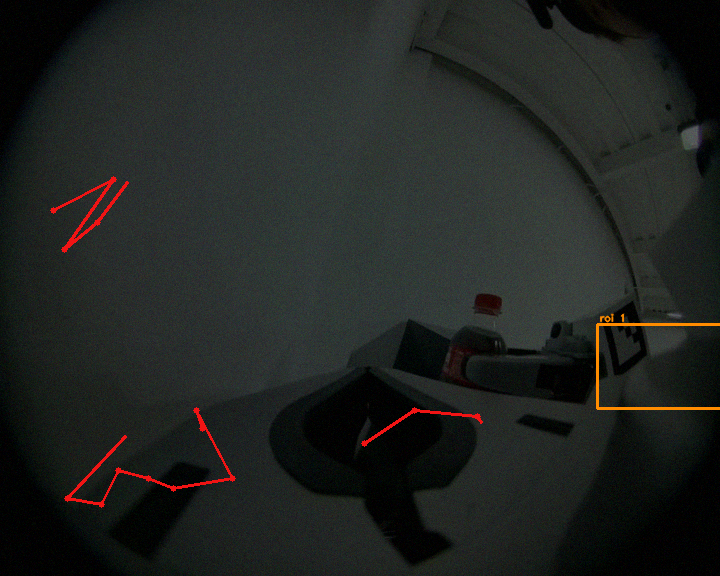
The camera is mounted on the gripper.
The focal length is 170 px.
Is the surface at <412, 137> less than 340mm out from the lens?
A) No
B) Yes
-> A
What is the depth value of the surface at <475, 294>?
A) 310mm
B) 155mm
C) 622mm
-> C
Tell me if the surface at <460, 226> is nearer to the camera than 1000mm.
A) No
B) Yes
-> B
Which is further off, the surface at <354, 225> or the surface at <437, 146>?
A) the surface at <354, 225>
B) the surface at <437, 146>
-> B
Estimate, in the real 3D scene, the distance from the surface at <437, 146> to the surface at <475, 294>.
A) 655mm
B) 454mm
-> A
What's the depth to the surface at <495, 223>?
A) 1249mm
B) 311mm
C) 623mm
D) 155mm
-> C
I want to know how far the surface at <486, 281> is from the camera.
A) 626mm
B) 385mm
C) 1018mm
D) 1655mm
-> A
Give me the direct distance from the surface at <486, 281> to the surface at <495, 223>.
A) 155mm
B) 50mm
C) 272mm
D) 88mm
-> C
